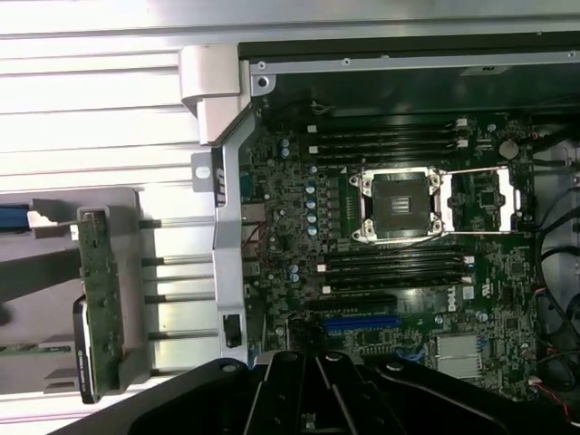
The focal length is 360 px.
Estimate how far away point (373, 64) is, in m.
0.208
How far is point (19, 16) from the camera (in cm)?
36.3
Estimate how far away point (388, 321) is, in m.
0.361
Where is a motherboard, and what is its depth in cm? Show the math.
Position in the image: (387, 228)
Edge pixels: (386, 119), (389, 353)
Apparent size = sqrt((389 - 386)^2 + (353 - 119)^2) = 234 px
Physical size ≈ 23.8 cm
Distance = focal length * physical size / apparent size = 360 * 23.8 / 234 = 36.6 cm
